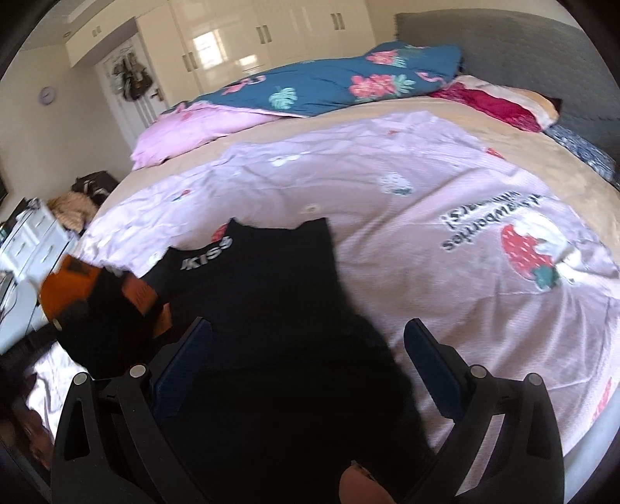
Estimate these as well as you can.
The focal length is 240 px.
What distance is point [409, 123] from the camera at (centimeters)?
54.3 cm

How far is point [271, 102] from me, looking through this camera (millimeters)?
843 mm

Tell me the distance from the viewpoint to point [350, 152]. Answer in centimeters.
46.8 cm

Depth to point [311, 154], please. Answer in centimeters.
49.7 cm

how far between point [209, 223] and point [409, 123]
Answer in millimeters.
570 mm

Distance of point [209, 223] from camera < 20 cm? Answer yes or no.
no

